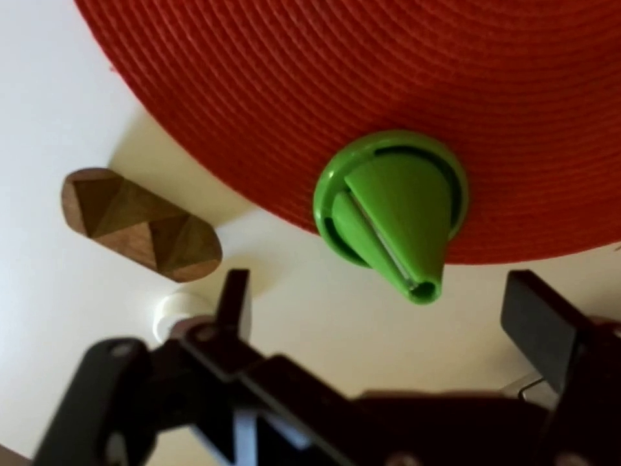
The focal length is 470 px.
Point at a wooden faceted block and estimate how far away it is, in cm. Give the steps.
Pixel: (141, 224)
Opposite edges: (63, 185), (217, 265)
Apparent size = √((217 − 63)² + (265 − 185)²) = 174 px
Real size ≈ 7.4 cm
Distance = focal length × real size / apparent size = 470 × 7.4 / 174 = 20.0 cm
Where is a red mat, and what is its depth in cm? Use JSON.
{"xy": [238, 83], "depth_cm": 19.8}
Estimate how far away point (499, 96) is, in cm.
20.3
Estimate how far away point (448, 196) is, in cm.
20.6
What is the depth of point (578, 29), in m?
0.188
